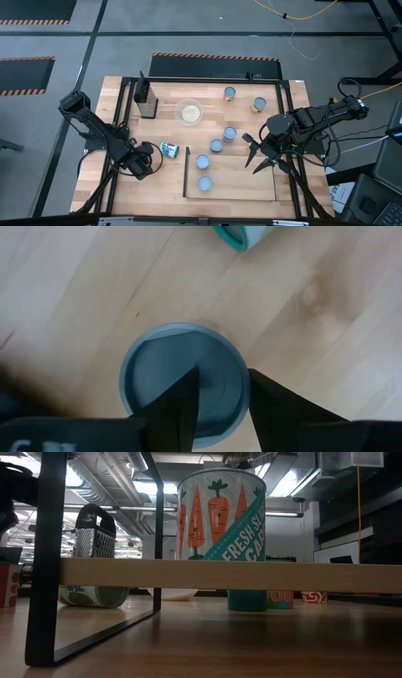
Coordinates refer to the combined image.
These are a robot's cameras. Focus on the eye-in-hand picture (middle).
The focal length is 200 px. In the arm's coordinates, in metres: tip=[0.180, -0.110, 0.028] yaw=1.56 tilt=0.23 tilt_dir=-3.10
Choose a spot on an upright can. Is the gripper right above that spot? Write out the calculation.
Upright can: at (162, 364)
Going straight down, the gripper lands at: (221, 376)
Gap right in the image ~ -0.030 m
Gap up in the image ~ 0.008 m
Image right, in the arm's axes = (cos(yaw), sin(yaw)) = (cos(1.56), sin(1.56)) = (0.011, 1.000)
Image up, in the arm's axes = (-sin(yaw), cos(yaw)) = (-1.000, 0.011)
Move = gap right * image right + gap up * image up = -0.030 * (0.011, 1.000) + 0.008 * (-1.000, 0.011) = (-0.008, -0.030) m
Goal = tip + move = (0.180, -0.110) + (-0.008, -0.030) = (0.172, -0.140) m
Distance to move = sqrt((-0.008)**2 + (-0.030)**2) = 0.031 m
Lined up (within 0.02 m)? 0.031 >= 0.02, so no
